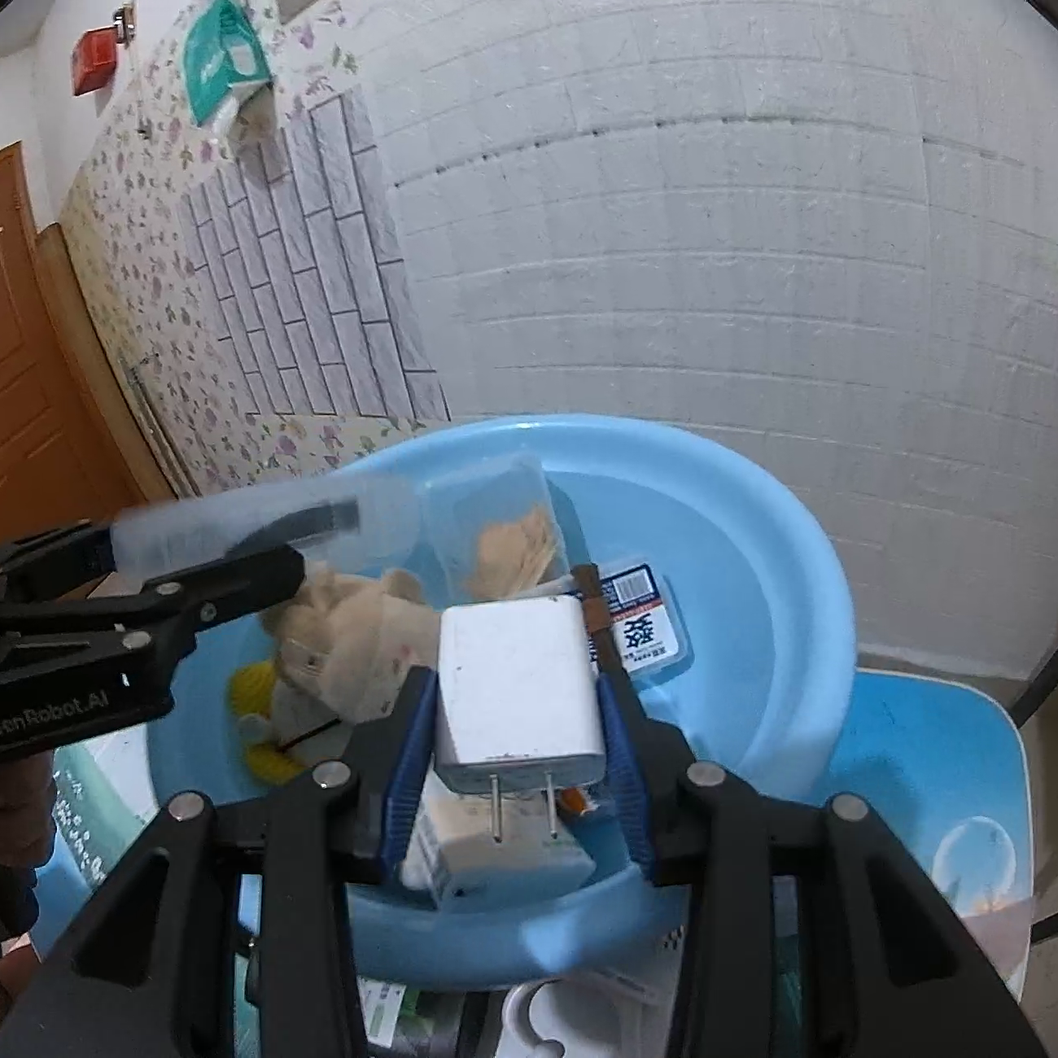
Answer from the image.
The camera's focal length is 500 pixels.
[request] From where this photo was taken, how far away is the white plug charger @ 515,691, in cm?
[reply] The white plug charger @ 515,691 sits about 10.7 cm away.
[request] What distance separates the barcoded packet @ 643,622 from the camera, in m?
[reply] It's roughly 0.210 m from the lens.
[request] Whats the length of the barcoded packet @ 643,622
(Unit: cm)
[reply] About 4.6 cm, I think.
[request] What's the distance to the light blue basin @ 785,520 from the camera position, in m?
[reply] 0.160 m from the camera.
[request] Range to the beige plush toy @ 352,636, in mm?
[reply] That's 136 mm.
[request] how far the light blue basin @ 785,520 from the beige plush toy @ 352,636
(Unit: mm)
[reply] Straight line: 149 mm.
